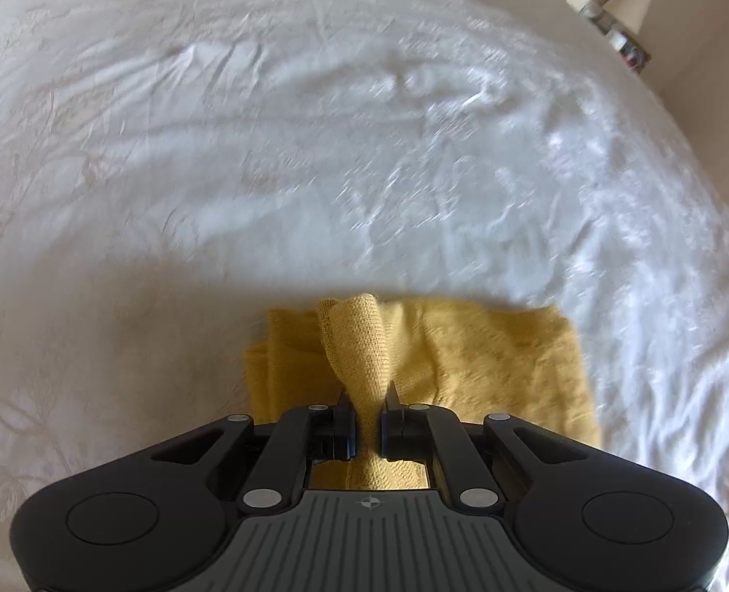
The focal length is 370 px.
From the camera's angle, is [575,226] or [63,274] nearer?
[63,274]

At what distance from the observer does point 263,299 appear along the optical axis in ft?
0.621

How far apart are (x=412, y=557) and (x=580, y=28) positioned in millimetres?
1319

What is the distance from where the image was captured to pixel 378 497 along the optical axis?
6.2 cm

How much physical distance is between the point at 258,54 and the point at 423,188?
203 millimetres

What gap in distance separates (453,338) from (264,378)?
0.097 meters

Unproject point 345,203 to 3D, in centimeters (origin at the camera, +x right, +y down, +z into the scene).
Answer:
(-1.2, -6.0, 23.2)

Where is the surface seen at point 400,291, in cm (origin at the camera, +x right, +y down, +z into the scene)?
(2.2, -0.3, 22.0)

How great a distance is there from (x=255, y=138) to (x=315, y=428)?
20.8 centimetres

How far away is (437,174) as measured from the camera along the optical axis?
0.891 feet

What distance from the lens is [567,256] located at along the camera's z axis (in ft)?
0.940

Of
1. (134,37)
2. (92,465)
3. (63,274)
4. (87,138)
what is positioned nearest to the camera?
(92,465)

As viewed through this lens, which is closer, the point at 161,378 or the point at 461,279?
the point at 161,378

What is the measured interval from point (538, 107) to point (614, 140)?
0.198 meters

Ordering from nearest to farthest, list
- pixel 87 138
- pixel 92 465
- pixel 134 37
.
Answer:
pixel 92 465
pixel 87 138
pixel 134 37

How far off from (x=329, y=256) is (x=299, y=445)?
0.479ft

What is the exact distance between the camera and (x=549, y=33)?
632 millimetres

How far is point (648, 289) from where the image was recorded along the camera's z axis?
32.2cm

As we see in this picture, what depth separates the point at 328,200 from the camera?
229 millimetres

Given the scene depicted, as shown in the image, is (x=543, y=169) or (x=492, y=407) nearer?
(x=492, y=407)

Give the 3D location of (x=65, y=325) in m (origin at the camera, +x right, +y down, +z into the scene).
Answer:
(-0.159, 0.014, 0.146)

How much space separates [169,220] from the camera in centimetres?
18.9

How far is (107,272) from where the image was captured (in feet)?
0.541
